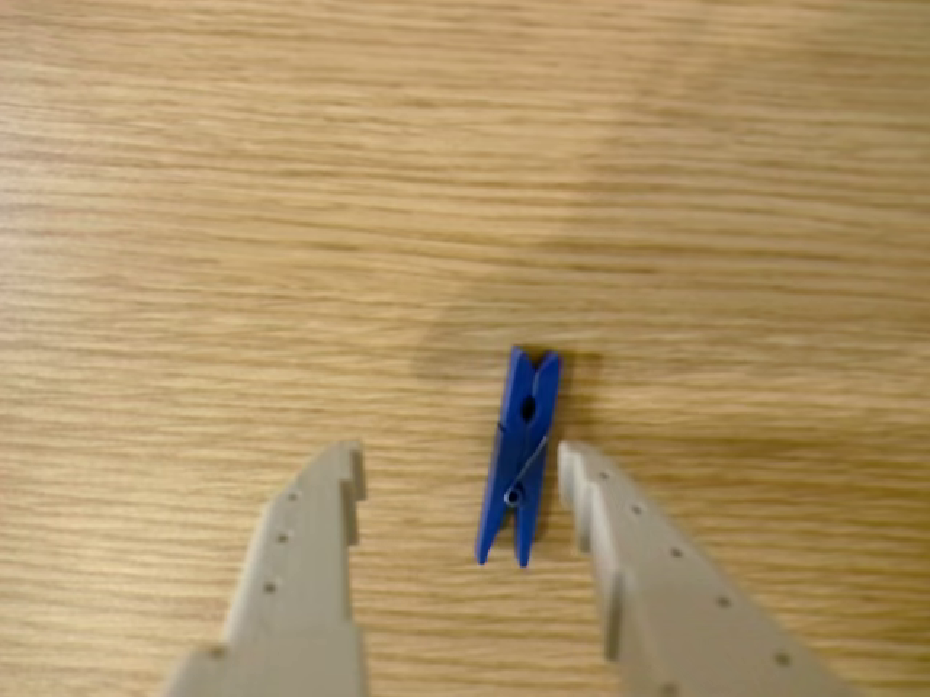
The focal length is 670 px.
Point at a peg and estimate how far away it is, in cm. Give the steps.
Pixel: (519, 453)
Edges: (491, 453), (546, 463)
Span in pixels = √((546 − 491)² + (463 − 453)²) = 56 px
Actual span ≈ 1.1 cm
Distance = focal length × actual span ÷ span in pixels = 670 × 1.1 ÷ 56 = 13.2 cm
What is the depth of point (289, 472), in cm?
13.5
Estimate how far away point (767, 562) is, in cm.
13.6
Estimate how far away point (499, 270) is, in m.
0.12
